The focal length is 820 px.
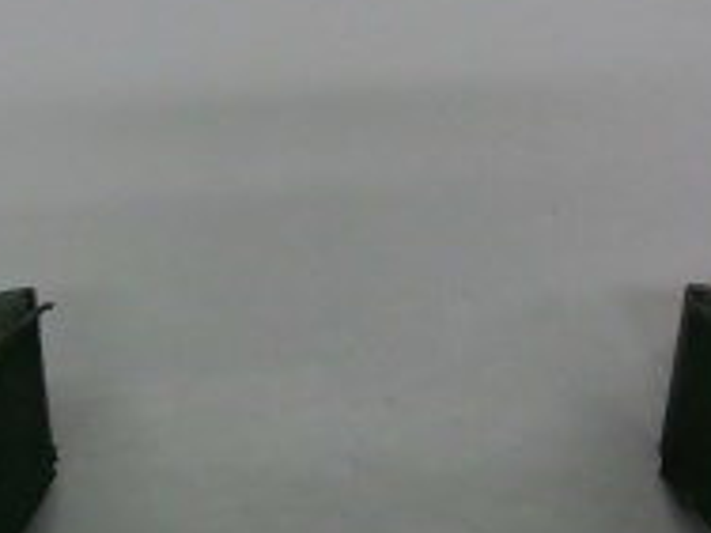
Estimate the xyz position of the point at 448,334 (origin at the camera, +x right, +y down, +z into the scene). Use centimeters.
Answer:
(1.2, 0.9, 11.1)

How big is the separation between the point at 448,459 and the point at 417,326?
18 mm

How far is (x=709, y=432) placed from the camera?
84 millimetres

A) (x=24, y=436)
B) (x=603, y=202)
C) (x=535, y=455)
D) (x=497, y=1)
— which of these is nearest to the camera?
(x=24, y=436)

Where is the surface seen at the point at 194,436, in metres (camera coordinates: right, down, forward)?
(-0.020, 0.021, 0.102)

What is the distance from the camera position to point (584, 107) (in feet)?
0.439

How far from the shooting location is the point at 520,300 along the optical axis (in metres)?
0.115

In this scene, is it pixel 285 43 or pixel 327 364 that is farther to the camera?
pixel 285 43

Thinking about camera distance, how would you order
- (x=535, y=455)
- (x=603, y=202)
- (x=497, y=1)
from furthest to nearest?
(x=497, y=1) > (x=603, y=202) > (x=535, y=455)

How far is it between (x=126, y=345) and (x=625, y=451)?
0.065 m

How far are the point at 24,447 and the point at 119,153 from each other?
0.057m

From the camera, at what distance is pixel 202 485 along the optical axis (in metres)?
0.099

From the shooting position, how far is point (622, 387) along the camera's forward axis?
10.9 cm

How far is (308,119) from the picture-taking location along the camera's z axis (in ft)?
0.424

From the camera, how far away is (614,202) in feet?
0.410

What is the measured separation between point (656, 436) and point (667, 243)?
30 mm

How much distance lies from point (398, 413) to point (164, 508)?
1.23 inches

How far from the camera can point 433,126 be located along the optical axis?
130mm

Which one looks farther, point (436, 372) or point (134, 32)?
point (134, 32)

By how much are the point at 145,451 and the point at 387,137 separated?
2.36 inches

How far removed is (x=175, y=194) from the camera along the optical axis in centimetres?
12.0

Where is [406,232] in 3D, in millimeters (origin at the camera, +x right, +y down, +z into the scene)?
(7, -5, 120)

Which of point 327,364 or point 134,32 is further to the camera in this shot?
point 134,32
